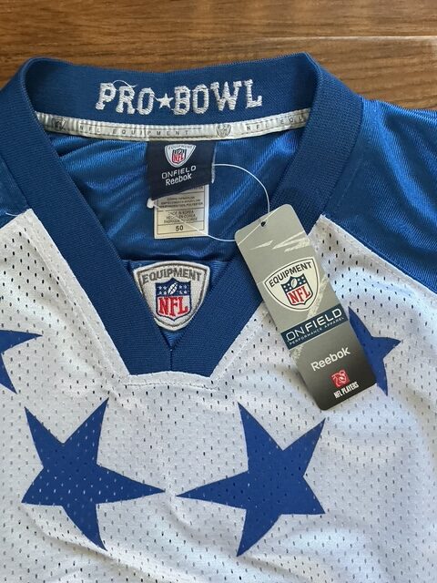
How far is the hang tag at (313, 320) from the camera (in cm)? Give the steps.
Edge pixels: (260, 217), (349, 397)
True size ≈ 14.6 cm
Size in pixels = √((349 - 260)² + (397 - 217)²) = 201 px
Focal length ≈ 490 px
Distance from the camera = focal length × true size / size in pixels = 490 × 14.6 / 201 = 35.6 cm
